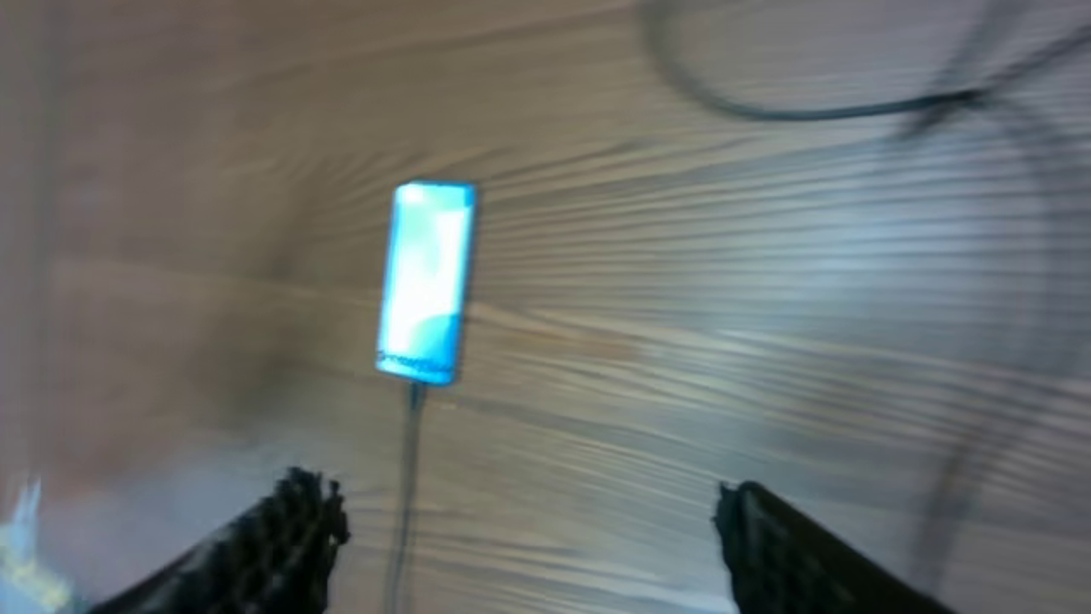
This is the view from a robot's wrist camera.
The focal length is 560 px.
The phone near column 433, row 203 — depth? 43.8 cm, roughly.
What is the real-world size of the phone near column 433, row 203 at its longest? My estimate is 15.9 cm.
